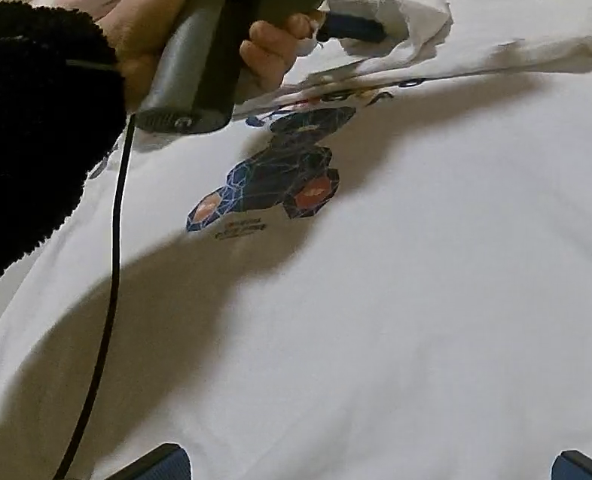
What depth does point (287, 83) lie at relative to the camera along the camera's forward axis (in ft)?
1.418

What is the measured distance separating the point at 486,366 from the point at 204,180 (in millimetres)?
251

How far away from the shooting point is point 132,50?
0.873 ft

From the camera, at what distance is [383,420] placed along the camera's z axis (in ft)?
0.609

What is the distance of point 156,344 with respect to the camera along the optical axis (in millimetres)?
273

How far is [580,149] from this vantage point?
0.798 ft

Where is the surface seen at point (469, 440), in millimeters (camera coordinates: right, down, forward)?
(55, 64, 165)

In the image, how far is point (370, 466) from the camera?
175 mm

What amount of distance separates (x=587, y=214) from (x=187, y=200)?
252mm

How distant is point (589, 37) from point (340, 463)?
0.908 ft

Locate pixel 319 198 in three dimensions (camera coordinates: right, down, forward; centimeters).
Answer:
(1.2, -2.2, 30.2)

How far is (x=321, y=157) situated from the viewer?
33.4cm

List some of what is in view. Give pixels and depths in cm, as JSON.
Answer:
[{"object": "soft white printed sweatshirt", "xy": [392, 273], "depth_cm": 23.7}]

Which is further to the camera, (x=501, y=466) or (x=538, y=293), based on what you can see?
(x=538, y=293)

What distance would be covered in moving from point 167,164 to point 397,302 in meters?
0.270

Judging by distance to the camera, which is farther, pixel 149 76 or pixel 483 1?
pixel 483 1

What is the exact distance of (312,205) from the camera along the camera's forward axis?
30.2cm

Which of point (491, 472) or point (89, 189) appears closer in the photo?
point (491, 472)
